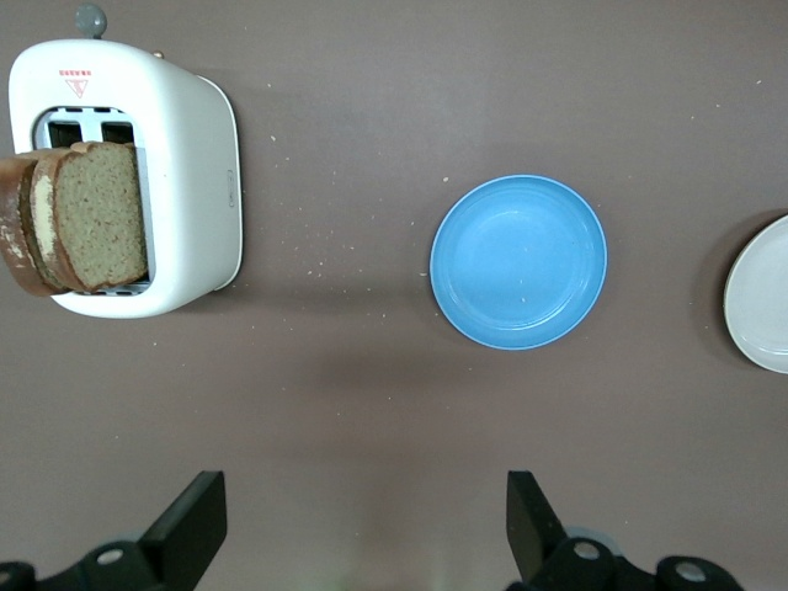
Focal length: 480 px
> Looking at this photo, what's the depth of the white toaster at column 198, row 161 in mm? Use a full sentence.
The white toaster at column 198, row 161 lies at roughly 418 millimetres from the camera.
> Quick check: width of the blue plate at column 517, row 261 in mm? Use a full sentence.
The blue plate at column 517, row 261 is approximately 199 millimetres in width.
> dist the white toaster at column 198, row 161 to the blue plate at column 517, row 261 in mm? Use a full sentence.
The white toaster at column 198, row 161 and the blue plate at column 517, row 261 sit about 349 millimetres from each other.
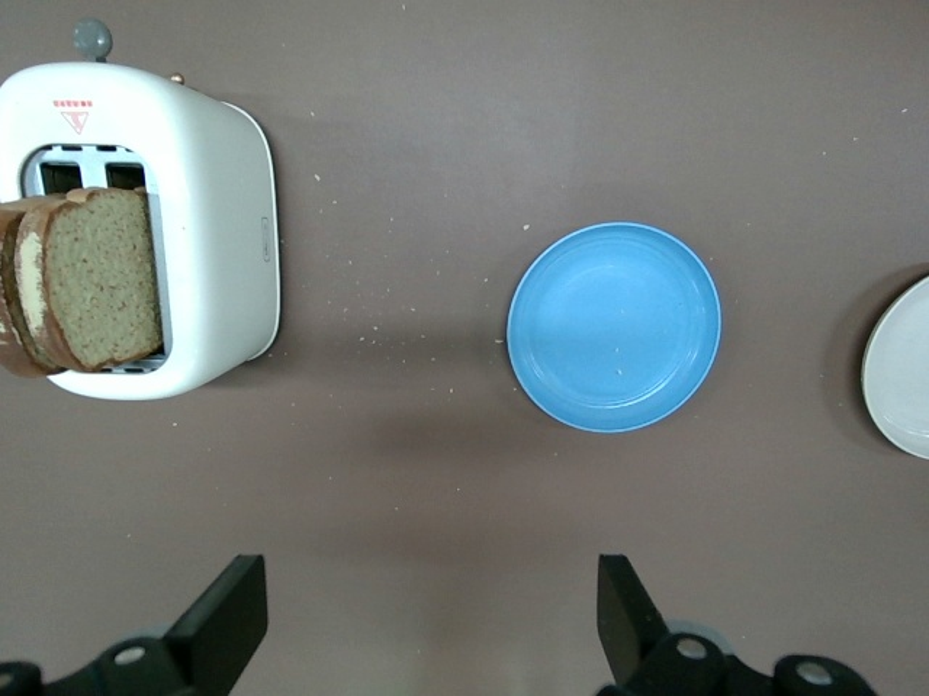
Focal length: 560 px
> Looking at this photo, what's the depth of the blue plate at column 616, row 328 in mm? Use a full sentence.
The blue plate at column 616, row 328 lies at roughly 537 millimetres from the camera.
> dist the toaster at column 189, row 261 to the blue plate at column 616, row 328 in mm? Use a full sentence.
The toaster at column 189, row 261 and the blue plate at column 616, row 328 sit about 368 millimetres from each other.
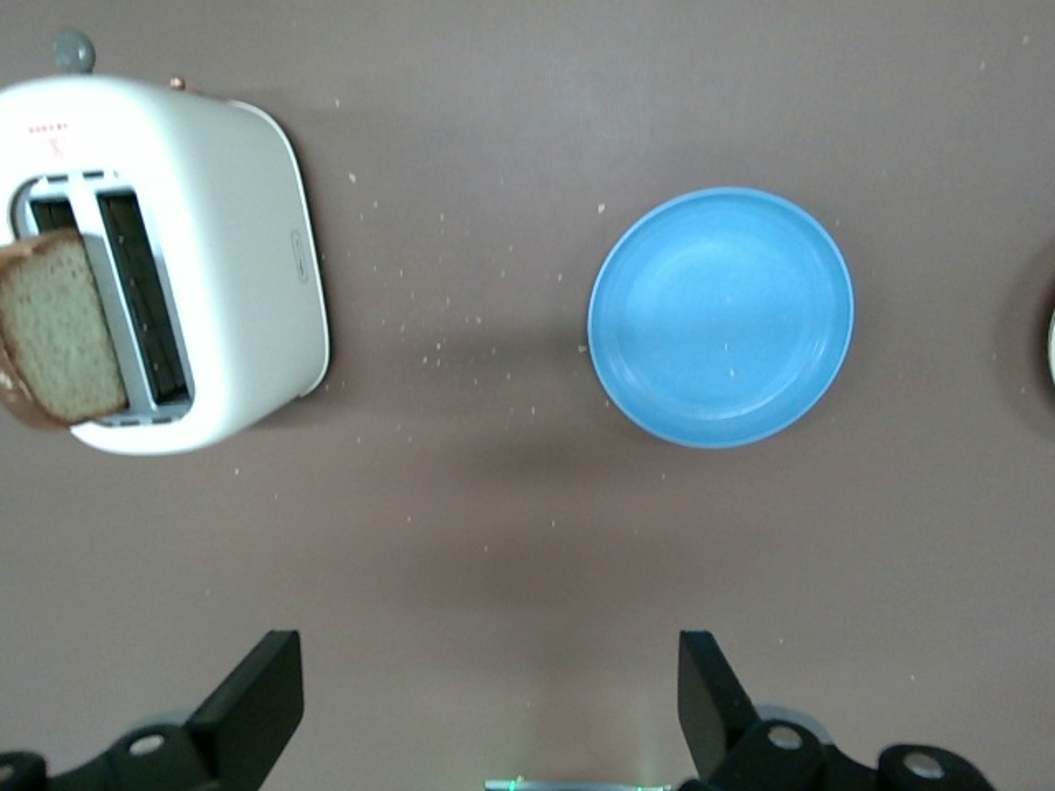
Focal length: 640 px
> Looking at this photo, what's the depth of the blue plate at column 721, row 317 in mm? Use a full sentence.
The blue plate at column 721, row 317 lies at roughly 501 millimetres from the camera.
> dist the blue plate at column 721, row 317 to the white toaster at column 231, row 246 in mm? Use a full sentence.
The blue plate at column 721, row 317 and the white toaster at column 231, row 246 sit about 352 millimetres from each other.
